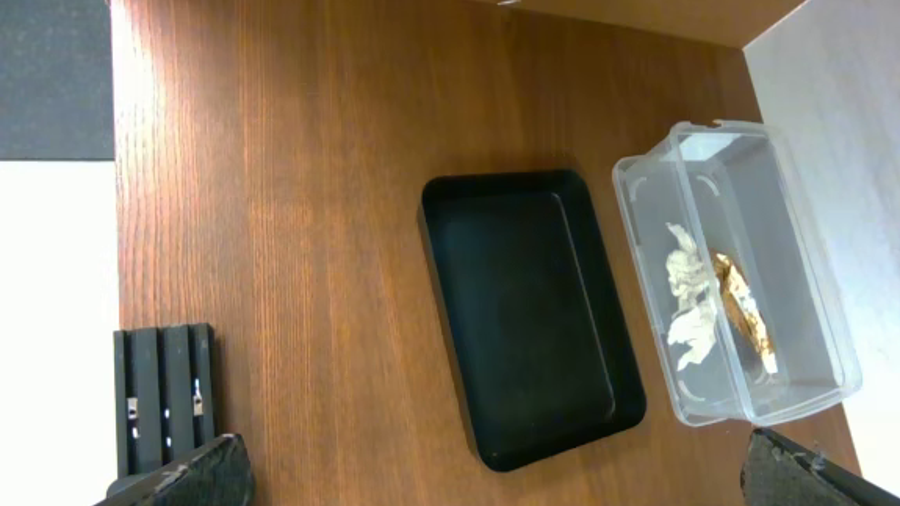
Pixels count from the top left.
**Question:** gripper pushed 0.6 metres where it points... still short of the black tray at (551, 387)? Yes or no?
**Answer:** no

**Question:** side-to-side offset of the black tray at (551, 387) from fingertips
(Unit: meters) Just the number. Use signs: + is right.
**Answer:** +0.049

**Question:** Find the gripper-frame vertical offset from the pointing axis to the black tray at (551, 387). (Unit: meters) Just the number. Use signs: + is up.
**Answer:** -0.254

